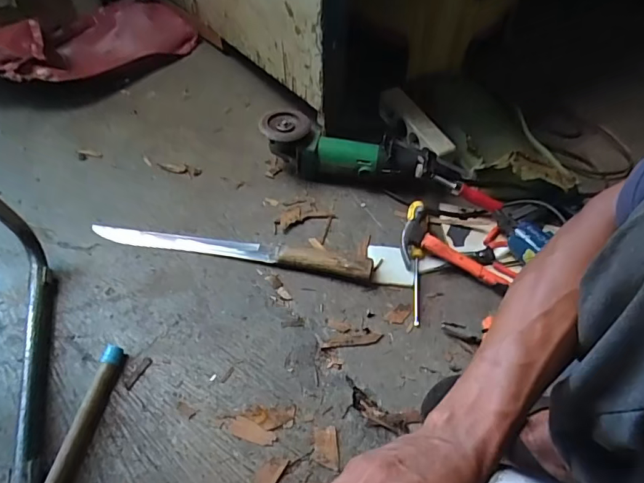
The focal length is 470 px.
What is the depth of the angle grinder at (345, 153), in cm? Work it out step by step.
Opposite edges: (260, 124), (429, 171)
Physical size: about 30.2 cm
Apparent size = sqrt((429 - 260)^2 + (171 - 124)^2) = 175 px
Depth = focal length * physical size / apparent size = 470 * 30.2 / 175 = 81.1 cm
